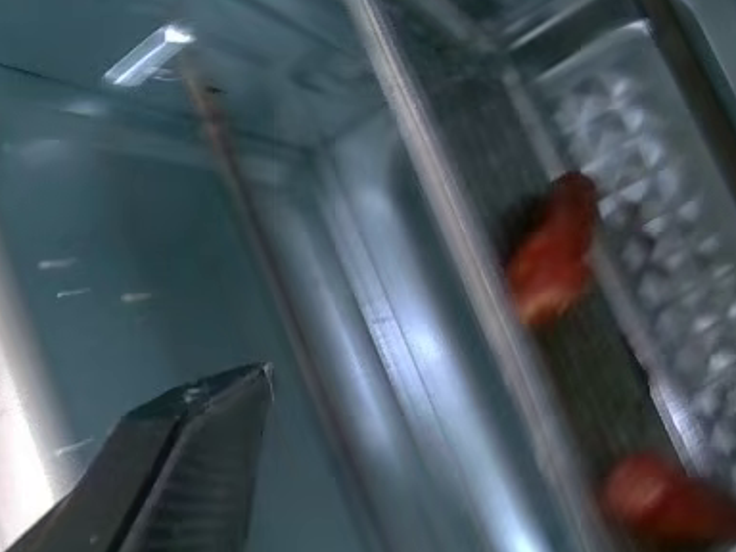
1. Depth of the surface at (87, 506) from the viewer? Answer in millimetres. No need to be exact. Answer in a sentence.
The depth is 67 mm.
2. Depth of the surface at (89, 551) from the viewer? Answer in millimetres. No need to be exact. Answer in a sentence.
The depth is 63 mm.
3. Depth of the surface at (250, 399) from the viewer? Answer in millimetres. No need to be exact. Answer in a sentence.
The depth is 90 mm.
